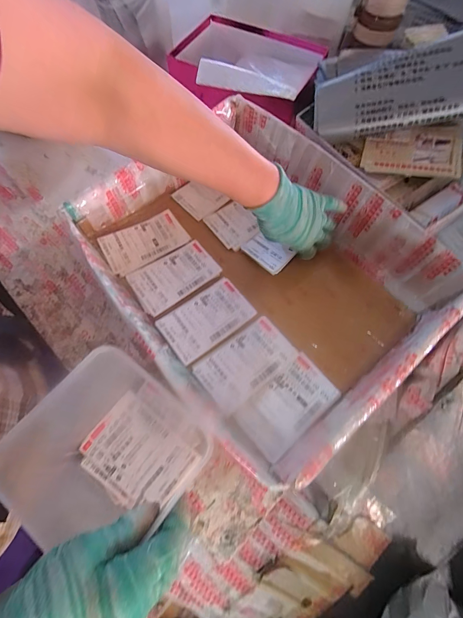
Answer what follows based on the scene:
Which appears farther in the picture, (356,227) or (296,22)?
(296,22)

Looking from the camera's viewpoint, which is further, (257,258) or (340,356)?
(257,258)

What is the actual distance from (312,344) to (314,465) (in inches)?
7.78

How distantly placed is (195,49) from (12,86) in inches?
30.81

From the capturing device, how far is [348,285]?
488 millimetres

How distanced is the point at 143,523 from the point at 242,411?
17.9 centimetres

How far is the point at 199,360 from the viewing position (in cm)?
42.0

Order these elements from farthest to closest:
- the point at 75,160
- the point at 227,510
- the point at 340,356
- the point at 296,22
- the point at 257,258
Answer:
1. the point at 296,22
2. the point at 75,160
3. the point at 257,258
4. the point at 340,356
5. the point at 227,510

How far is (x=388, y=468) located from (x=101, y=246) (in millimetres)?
544

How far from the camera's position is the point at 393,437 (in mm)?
408

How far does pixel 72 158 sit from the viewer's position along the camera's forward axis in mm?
612

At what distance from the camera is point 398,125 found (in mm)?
467

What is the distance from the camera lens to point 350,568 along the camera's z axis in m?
0.435

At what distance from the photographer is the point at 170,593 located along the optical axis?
1.412ft

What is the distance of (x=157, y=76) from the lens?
247 mm

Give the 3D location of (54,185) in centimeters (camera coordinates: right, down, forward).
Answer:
(-34.4, -24.1, 57.9)

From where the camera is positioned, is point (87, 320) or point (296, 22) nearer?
point (87, 320)

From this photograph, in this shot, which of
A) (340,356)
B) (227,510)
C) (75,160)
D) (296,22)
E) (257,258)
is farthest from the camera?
(296,22)

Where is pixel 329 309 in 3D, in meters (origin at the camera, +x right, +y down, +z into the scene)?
(0.156, 0.000, 0.473)

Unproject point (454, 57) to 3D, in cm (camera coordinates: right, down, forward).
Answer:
(33.3, -37.4, 43.8)

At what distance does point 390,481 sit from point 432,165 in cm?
48.0

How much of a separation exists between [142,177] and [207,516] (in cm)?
49.7

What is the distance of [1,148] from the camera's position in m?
0.626
